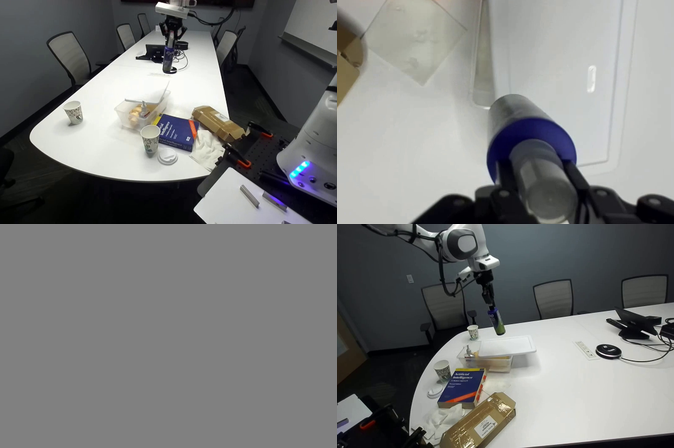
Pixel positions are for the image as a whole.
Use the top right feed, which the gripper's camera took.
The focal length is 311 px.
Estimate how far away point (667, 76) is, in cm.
61.0
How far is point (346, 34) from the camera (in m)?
0.461
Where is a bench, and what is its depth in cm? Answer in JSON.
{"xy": [407, 162], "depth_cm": 61.5}
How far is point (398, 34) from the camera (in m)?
0.507
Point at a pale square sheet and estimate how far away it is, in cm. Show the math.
Location: (415, 39)
Endpoints: (381, 9), (446, 56)
Span in the image = √((446 − 381)² + (56 − 9)²) = 80 px
True span ≈ 12.4 cm
Distance = focal length × true span / span in the image = 311 × 12.4 / 80 = 48.2 cm
